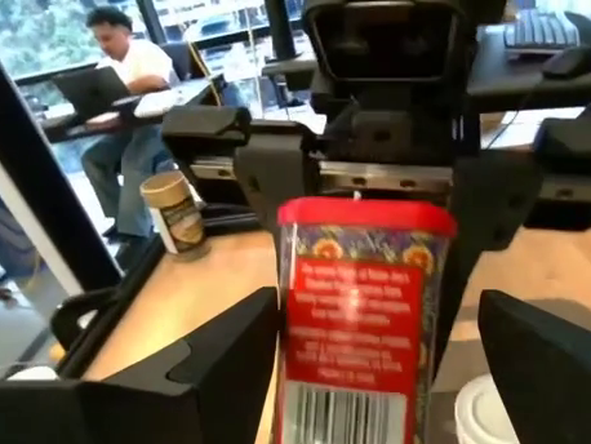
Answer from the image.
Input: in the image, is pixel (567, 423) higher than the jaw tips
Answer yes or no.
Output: no
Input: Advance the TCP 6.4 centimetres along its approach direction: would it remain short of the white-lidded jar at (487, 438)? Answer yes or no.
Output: no
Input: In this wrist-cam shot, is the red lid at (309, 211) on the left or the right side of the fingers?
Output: left
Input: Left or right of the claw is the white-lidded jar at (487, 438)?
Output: right
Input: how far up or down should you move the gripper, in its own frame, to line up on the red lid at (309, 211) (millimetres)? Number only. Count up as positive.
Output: 25
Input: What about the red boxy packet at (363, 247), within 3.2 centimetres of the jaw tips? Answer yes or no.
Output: yes
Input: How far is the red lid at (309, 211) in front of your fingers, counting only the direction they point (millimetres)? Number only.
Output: 6
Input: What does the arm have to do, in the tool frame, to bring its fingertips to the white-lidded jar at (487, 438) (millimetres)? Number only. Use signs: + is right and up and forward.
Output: [60, -94, 48]
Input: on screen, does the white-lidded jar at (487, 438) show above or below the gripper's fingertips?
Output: below
